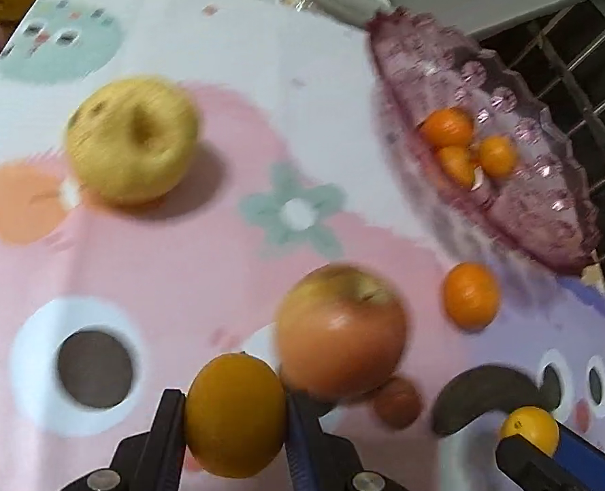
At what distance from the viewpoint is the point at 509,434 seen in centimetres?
16.8

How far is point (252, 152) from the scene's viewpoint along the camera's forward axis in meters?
0.27

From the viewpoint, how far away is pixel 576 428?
1.007 ft

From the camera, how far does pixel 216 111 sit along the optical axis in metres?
0.28

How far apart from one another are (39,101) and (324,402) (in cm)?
25.7

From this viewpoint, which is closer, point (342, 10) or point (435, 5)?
point (342, 10)

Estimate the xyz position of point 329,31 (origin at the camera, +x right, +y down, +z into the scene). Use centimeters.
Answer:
(3.6, -22.1, 39.4)

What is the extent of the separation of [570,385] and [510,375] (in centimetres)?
13.9

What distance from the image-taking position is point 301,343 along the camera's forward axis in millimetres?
182

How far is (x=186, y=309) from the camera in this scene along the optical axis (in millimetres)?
206

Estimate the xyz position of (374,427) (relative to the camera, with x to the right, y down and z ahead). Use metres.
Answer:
(0.044, 0.101, 0.221)

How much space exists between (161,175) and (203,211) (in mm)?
45

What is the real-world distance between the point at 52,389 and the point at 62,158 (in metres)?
0.13

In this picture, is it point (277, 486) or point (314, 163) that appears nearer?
point (277, 486)

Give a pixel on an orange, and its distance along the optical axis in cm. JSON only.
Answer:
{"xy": [235, 426], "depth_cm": 9.5}

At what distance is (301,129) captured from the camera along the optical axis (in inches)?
11.89

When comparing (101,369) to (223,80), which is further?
(223,80)

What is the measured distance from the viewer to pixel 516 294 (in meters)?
0.33
